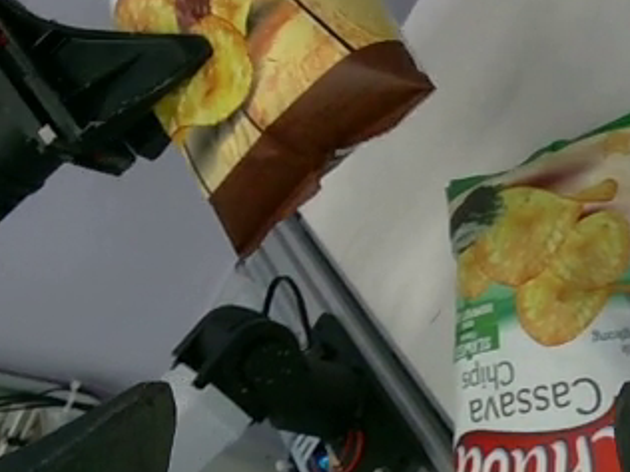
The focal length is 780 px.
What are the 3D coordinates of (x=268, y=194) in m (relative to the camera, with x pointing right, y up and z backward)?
(-0.023, 0.021, -0.407)

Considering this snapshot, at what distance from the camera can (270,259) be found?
84.8cm

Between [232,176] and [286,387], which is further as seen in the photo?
[286,387]

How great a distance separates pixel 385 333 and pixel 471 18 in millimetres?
291

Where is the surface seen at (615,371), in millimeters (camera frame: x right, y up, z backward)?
(149, -67, -372)

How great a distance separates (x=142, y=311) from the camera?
903 millimetres

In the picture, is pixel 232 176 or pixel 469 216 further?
pixel 469 216

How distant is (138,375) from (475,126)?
0.52m

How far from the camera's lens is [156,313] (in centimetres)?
91.0

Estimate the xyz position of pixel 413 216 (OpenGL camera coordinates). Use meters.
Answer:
(0.085, 0.017, -0.671)

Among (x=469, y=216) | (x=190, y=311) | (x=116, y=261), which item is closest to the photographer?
(x=469, y=216)

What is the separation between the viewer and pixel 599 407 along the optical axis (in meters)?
0.37

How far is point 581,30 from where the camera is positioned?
0.58m

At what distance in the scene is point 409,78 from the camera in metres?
0.35

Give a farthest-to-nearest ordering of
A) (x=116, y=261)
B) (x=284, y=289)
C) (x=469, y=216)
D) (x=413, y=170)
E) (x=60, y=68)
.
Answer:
(x=116, y=261) > (x=284, y=289) > (x=413, y=170) > (x=469, y=216) > (x=60, y=68)

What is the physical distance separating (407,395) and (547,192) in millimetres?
223

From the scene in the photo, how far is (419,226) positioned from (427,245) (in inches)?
0.94

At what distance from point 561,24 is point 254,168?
0.32m

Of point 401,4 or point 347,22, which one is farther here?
point 401,4

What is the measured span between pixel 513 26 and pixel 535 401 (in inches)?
14.29

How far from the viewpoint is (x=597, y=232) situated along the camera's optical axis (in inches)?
16.00

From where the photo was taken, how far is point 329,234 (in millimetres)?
773

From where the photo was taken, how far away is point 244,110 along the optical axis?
1.307 ft
